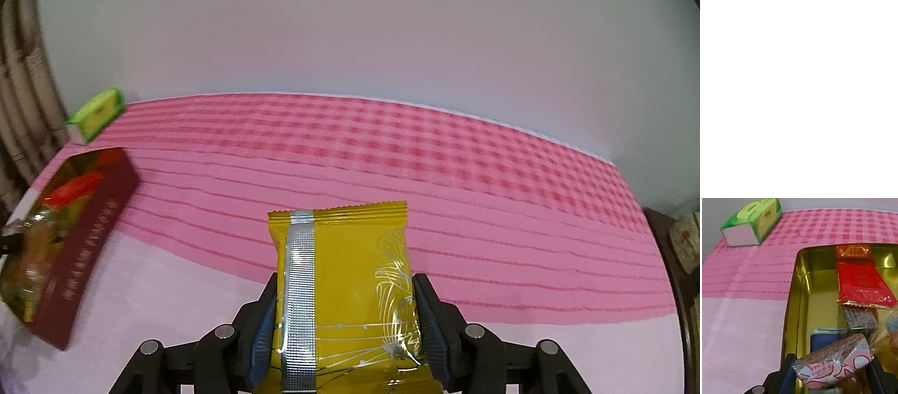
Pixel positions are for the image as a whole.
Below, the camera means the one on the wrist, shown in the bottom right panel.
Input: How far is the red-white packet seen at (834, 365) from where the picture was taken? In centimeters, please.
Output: Approximately 9.2 cm.
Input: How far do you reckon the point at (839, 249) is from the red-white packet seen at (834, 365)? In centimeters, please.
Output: ~16.4 cm
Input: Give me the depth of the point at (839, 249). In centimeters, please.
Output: It's roughly 21.5 cm from the lens.
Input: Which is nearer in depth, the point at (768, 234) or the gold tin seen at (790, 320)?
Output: Going with the gold tin seen at (790, 320).
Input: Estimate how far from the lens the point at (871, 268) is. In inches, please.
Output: The camera is 8.1 in from the point at (871, 268).
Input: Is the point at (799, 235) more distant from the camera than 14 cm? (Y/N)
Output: Y
